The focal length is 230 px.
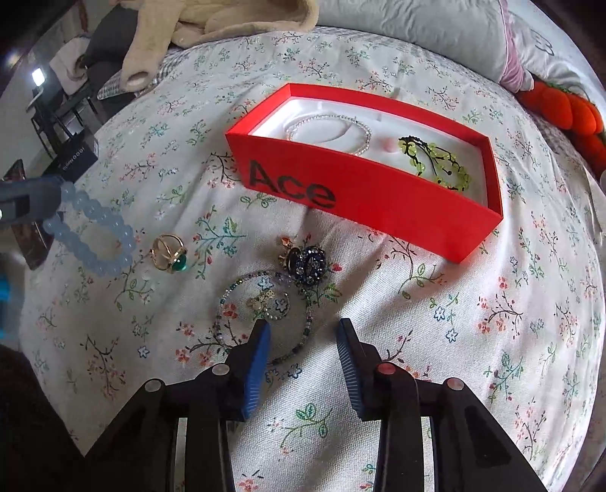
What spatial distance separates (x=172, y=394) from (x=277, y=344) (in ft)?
0.235

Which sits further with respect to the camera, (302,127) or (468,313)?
(302,127)

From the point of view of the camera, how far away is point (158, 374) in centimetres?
11.9

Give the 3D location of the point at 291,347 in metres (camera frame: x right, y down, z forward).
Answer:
(-0.007, 0.045, 0.124)

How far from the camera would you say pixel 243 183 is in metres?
0.179

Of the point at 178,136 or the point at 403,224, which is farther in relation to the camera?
the point at 178,136

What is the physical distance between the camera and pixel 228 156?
0.192 metres

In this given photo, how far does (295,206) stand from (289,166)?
0.130 feet

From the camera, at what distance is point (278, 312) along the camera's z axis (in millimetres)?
140

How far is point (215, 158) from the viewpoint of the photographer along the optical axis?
19.2cm

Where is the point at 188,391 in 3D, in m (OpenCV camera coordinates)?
(-0.041, 0.044, 0.066)

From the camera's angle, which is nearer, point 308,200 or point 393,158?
point 393,158

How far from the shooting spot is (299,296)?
0.469 feet

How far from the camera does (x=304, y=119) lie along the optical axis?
0.547ft

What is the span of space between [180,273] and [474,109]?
45.3 cm

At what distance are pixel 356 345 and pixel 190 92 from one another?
42.0cm

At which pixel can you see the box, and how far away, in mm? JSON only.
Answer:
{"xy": [364, 193], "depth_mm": 130}

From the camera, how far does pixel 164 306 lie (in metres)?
0.141
